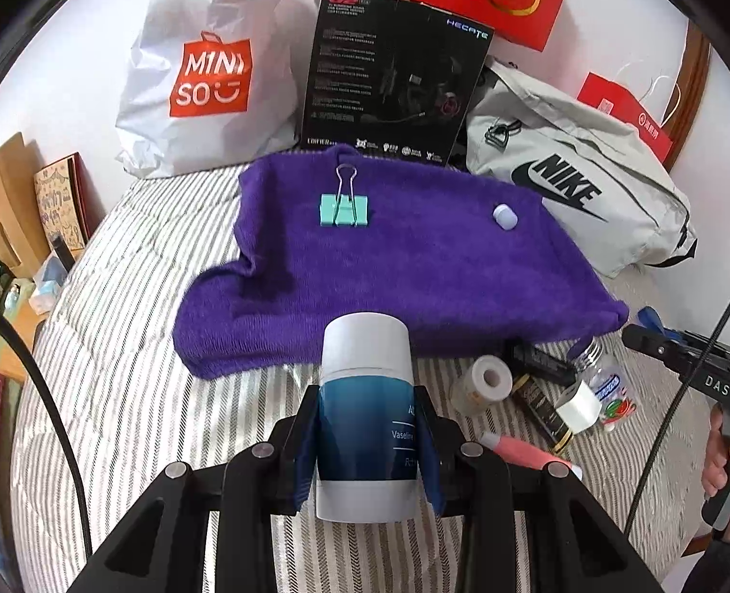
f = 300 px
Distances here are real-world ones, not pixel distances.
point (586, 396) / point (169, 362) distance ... 0.287 metres
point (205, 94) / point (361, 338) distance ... 0.287 metres
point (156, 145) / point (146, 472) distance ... 0.325 metres
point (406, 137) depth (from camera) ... 0.357 metres
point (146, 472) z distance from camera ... 0.108 metres
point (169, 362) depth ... 0.155 metres
